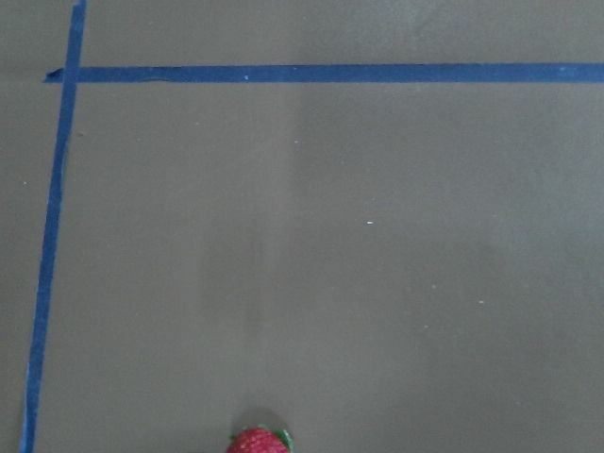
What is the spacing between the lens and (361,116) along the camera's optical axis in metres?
0.23

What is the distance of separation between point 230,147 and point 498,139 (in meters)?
0.14

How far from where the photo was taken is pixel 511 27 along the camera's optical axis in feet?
0.74

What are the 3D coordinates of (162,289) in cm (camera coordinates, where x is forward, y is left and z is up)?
(24.5, 7.9, -3.6)

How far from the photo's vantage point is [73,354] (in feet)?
0.83

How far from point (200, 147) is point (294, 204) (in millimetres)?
64

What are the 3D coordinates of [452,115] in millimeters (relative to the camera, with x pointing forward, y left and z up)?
(226, -77, 57)

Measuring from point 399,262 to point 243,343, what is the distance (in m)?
0.09

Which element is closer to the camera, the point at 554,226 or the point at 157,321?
the point at 554,226

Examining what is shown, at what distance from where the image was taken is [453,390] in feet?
0.70

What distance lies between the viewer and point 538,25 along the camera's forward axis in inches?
8.75

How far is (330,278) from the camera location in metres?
0.23

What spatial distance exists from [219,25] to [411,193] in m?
0.15

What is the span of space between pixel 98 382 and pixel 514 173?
252 millimetres

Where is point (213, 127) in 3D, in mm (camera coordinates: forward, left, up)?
(248, 51, 55)

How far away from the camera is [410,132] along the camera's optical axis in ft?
0.75

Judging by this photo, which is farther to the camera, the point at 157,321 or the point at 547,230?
the point at 157,321

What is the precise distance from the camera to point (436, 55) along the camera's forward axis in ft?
0.76

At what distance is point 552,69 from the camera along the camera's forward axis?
219mm

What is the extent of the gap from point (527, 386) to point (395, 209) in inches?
4.15
